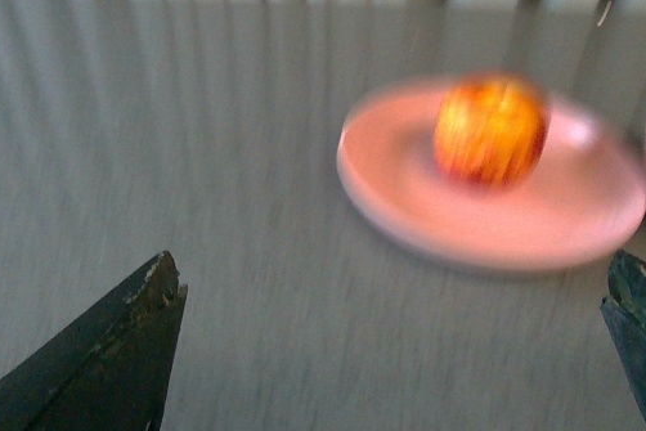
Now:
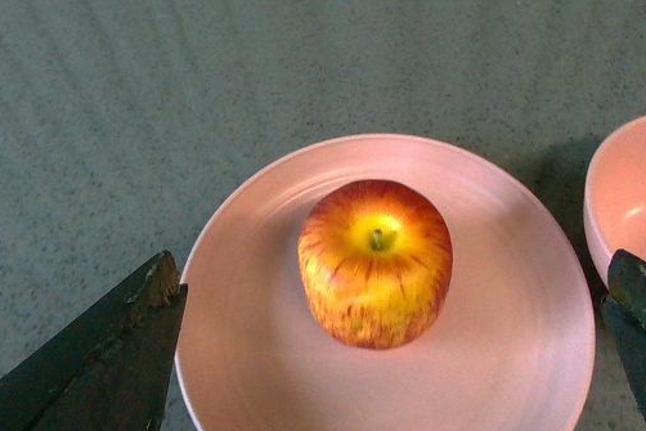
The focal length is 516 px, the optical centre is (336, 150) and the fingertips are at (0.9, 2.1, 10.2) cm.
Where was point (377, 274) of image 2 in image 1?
[496, 115]
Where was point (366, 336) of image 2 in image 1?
[478, 162]
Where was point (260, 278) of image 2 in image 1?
[395, 158]
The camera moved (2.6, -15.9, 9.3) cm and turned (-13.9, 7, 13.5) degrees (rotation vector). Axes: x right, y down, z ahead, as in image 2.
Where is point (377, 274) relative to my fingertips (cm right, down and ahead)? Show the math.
Match in image 1: (496, 115)
Lens distortion: small
Without the rotation = (496, 115) rotated by (13.9, -7, -13.5) degrees = (408, -42)
Parallax in y = -42 − 274 = -316 px
Pixels from centre = -42 − 150 = -192 px
Depth = (focal length × move down − pixels from centre × move ahead) ÷ parallax = (516 × (-15.9) − (-192) × 9.3) ÷ (-316) = (-8204.4 − (-1785.6)) ÷ (-316) = -6418.8 ÷ (-316) = 20.3 cm
Right of the camera = (x − centre x) × depth ÷ focal length = (377 − 336) × 20.3 ÷ 516 = 1.6 cm
Down from the camera = (y − centre y) × depth ÷ focal length = (274 − 150) × 20.3 ÷ 516 = 4.9 cm
From the fingertips = (right, down, depth) − fingertips = (1.6, 4.9, 20.3) − (0.9, 2.1, 10.2) = (0.7, 2.8, 10.1) cm
Is that point where the fingertips would close? no
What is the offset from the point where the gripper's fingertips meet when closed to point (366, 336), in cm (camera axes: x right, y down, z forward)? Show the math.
Match in image 1: (478, 162)
Lens distortion: small
Without the rotation = (478, 162) rotated by (13.9, -7, -13.5) degrees = (400, 11)
Parallax in y = 11 − 336 = -325 px
Pixels from centre = 11 − 150 = -139 px
Depth = (focal length × move down − pixels from centre × move ahead) ÷ parallax = (516 × (-15.9) − (-139) × 9.3) ÷ (-325) = (-8204.4 − (-1292.7)) ÷ (-325) = -6911.7 ÷ (-325) = 21.3 cm
Right of the camera = (x − centre x) × depth ÷ focal length = (366 − 336) × 21.3 ÷ 516 = 1.2 cm
Down from the camera = (y − centre y) × depth ÷ focal length = (336 − 150) × 21.3 ÷ 516 = 7.7 cm
From the fingertips = (right, down, depth) − fingertips = (1.2, 7.7, 21.3) − (0.9, 2.1, 10.2) = (0.3, 5.6, 11.1) cm
Is that point where the fingertips would close? no
